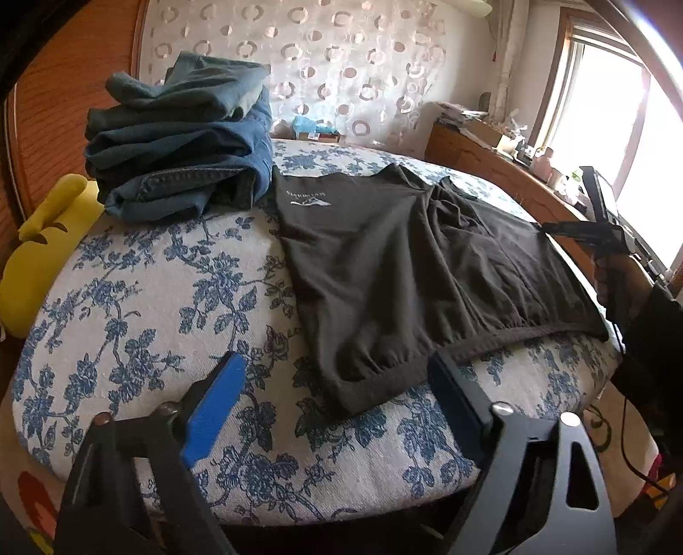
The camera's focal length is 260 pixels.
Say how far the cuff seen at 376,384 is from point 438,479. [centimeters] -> 6
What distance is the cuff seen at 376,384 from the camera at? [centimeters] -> 11
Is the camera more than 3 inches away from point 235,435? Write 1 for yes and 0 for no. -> 1
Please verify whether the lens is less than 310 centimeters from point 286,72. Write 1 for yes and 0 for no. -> 1
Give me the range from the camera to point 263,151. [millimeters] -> 235
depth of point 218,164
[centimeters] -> 17
